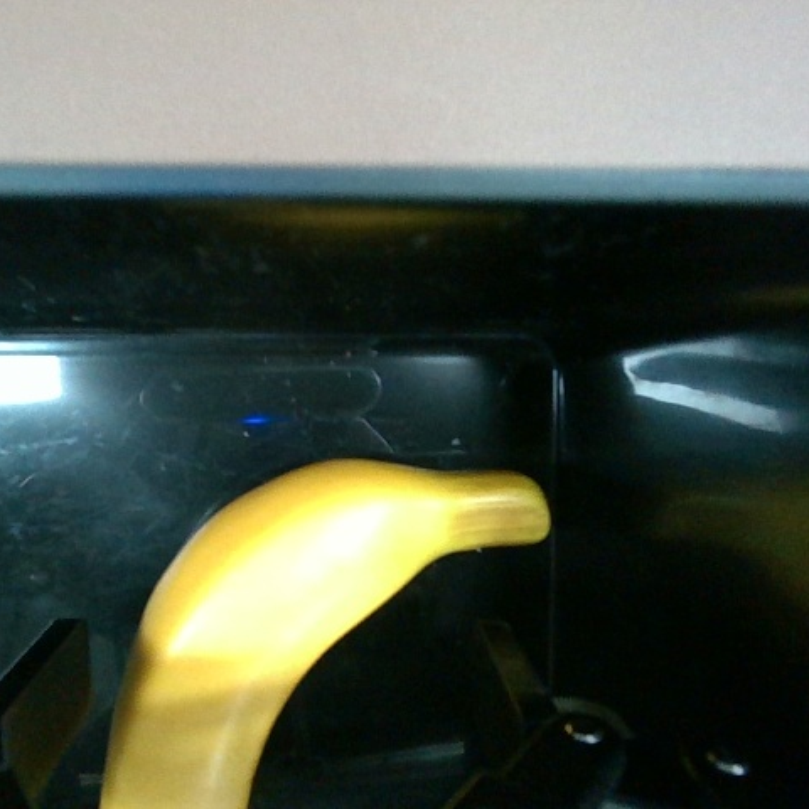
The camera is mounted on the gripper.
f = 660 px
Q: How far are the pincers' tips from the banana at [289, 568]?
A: About 43 mm from the banana at [289, 568].
